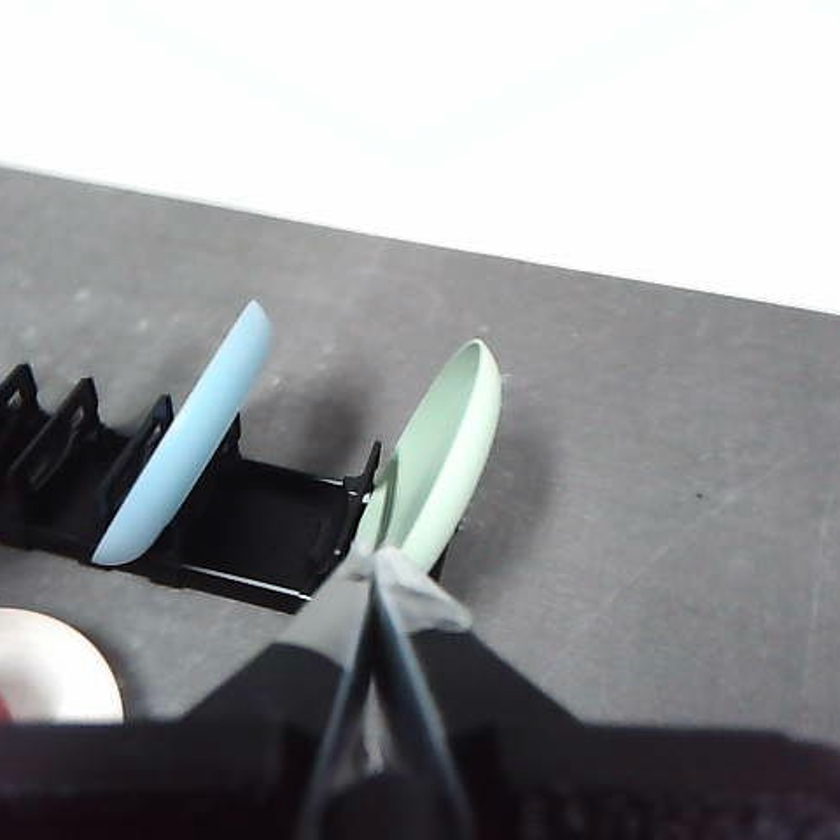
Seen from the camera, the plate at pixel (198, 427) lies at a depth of 43 centimeters.
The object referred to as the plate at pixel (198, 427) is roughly 18 centimeters long.
